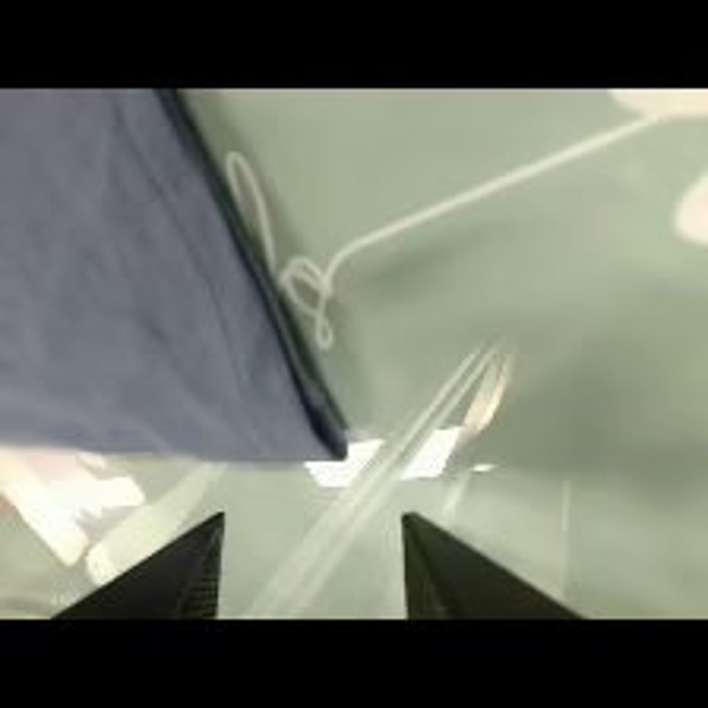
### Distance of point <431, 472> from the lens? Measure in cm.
Roughly 18.2 cm.

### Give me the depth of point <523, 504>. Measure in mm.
About 171 mm from the camera.

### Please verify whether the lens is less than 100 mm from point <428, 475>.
No

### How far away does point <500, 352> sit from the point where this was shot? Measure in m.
It's 0.148 m away.

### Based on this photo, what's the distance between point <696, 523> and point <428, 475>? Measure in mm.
That's roughly 61 mm.

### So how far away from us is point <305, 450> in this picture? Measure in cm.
It's roughly 20.6 cm from the lens.

